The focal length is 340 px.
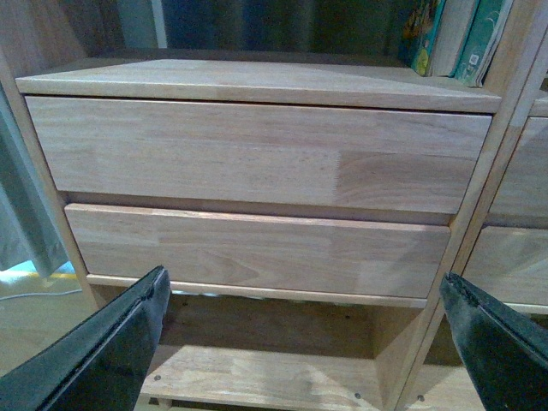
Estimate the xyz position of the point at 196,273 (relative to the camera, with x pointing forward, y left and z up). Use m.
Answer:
(0.545, 0.123, -0.101)

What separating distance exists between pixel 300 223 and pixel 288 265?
0.255 ft

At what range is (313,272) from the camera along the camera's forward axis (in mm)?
520

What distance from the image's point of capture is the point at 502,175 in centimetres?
41.5

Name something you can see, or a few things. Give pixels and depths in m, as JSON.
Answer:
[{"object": "drawer fronts", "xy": [257, 150], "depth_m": 0.421}]

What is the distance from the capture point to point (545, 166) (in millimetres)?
403

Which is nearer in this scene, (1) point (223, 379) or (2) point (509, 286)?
(2) point (509, 286)

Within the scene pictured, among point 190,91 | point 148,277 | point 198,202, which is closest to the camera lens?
point 148,277

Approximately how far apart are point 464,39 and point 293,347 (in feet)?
2.43

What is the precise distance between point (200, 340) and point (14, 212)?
0.70 metres

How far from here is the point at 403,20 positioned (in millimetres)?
675

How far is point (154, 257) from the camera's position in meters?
0.54

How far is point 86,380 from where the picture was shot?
65mm

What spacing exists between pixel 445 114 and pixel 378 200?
12.8cm

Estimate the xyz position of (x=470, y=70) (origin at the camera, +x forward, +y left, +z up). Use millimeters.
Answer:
(413, -240, 170)

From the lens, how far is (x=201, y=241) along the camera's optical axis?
507mm

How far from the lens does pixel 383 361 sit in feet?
2.49

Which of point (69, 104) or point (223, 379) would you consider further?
point (223, 379)
